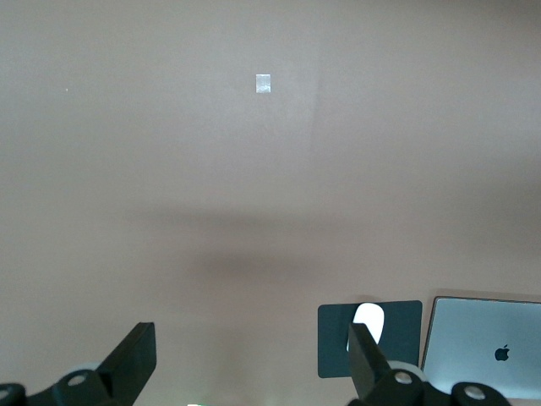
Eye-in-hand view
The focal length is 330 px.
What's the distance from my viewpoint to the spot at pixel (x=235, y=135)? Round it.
22in.

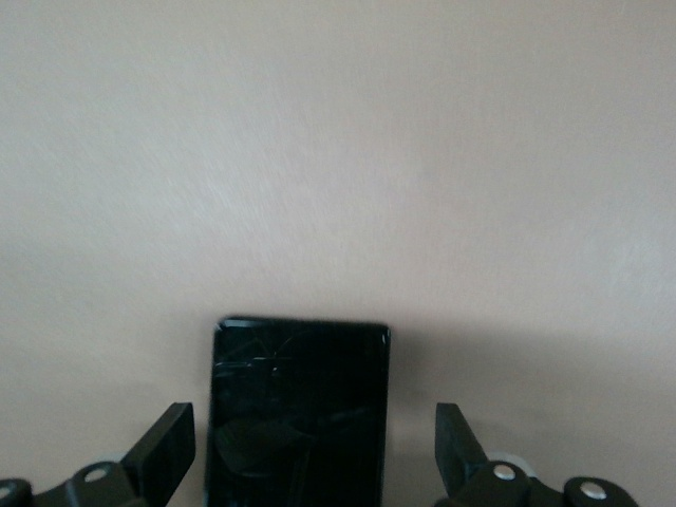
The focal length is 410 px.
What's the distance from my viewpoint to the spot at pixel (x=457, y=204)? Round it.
7in.

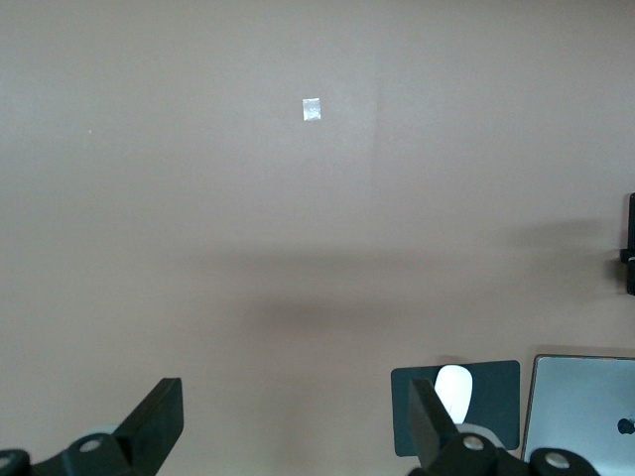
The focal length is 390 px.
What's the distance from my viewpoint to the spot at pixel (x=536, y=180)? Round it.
22in.

